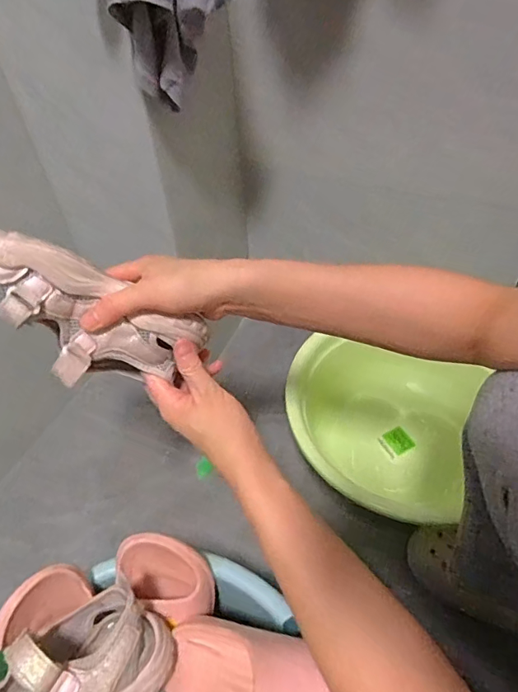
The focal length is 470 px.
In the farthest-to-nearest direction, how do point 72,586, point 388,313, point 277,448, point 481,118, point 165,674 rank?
point 277,448
point 481,118
point 72,586
point 165,674
point 388,313

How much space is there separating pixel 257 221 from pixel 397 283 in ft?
1.585

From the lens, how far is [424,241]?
740 millimetres

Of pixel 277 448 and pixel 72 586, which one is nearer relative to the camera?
pixel 72 586

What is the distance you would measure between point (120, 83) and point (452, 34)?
0.395 meters

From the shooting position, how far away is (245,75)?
0.659 m

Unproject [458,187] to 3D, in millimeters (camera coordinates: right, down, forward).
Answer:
(292, -236, 669)

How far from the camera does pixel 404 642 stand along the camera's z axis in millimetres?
318

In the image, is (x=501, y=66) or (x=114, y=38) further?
(x=501, y=66)

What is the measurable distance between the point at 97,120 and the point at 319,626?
58.9cm

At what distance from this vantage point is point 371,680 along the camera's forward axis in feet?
0.981

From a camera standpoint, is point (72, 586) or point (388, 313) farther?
point (72, 586)

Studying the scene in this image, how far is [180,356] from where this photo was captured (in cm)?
40.4

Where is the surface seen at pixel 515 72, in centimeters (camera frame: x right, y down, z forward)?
(29.9, -32.2, 52.4)

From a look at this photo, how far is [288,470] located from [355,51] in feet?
2.027

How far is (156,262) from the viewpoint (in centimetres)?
39.3

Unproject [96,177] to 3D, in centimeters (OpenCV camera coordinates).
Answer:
(-22.9, -24.2, 64.1)

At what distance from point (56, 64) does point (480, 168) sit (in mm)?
570

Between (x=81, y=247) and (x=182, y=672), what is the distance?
57.9 cm

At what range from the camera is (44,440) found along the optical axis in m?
0.820

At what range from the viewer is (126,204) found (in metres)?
0.652

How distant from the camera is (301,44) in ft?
2.071

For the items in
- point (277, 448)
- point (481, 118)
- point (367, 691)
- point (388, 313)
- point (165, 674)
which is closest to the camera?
point (367, 691)
